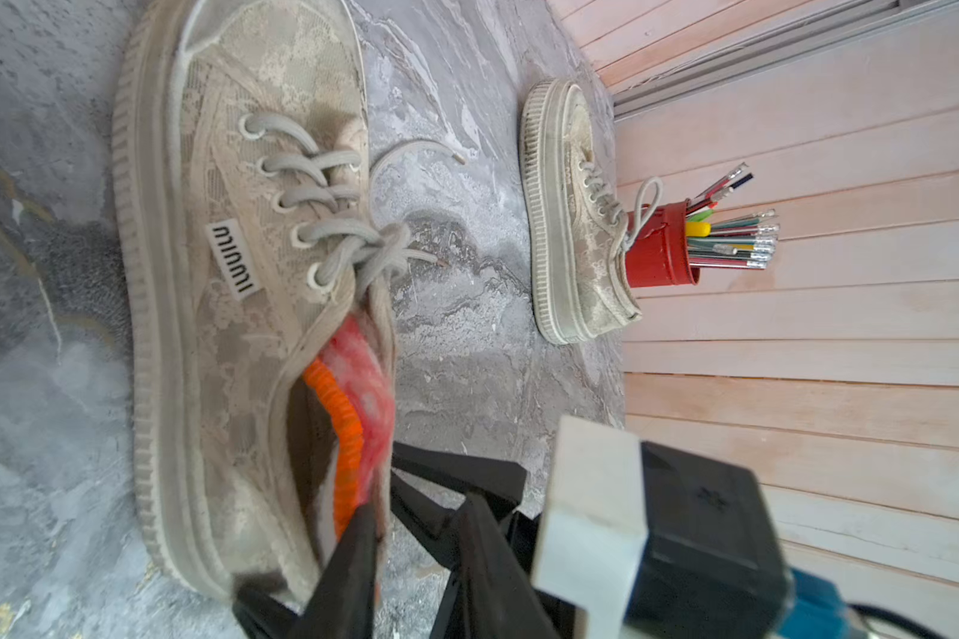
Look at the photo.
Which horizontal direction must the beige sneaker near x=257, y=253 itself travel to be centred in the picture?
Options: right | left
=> right
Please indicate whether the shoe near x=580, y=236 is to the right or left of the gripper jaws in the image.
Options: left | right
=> right
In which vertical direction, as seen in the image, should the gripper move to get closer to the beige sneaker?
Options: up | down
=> up
